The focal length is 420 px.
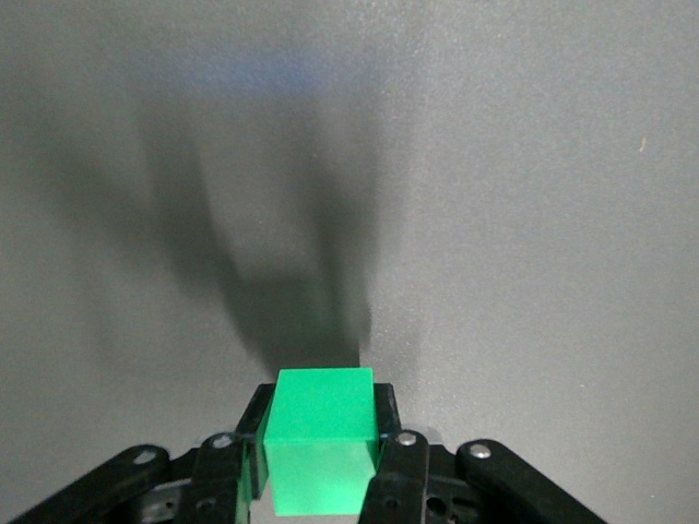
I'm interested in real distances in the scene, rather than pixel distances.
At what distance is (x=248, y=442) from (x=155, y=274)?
0.223ft

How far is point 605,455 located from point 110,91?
9.99 inches

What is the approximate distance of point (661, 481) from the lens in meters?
0.213

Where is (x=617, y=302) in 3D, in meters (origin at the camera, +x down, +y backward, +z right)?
(0.014, -0.166, 0.105)

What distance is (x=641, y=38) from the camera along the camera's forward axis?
0.414 ft

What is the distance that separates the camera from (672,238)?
6.11 inches

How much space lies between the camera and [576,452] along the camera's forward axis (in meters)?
0.201

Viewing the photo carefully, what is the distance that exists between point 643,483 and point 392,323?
166 millimetres

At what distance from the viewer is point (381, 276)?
0.155 metres

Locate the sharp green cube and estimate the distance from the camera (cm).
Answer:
(321, 452), 13.0 cm

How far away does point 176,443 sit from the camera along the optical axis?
183 millimetres

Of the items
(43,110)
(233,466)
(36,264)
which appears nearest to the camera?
(233,466)

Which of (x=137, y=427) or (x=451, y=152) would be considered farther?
(x=137, y=427)

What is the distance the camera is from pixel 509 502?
92 millimetres

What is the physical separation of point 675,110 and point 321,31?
11.5 cm

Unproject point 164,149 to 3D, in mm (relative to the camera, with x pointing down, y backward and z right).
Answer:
(-37, -132, -59)

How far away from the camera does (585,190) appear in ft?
0.478

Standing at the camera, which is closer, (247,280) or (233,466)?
(233,466)
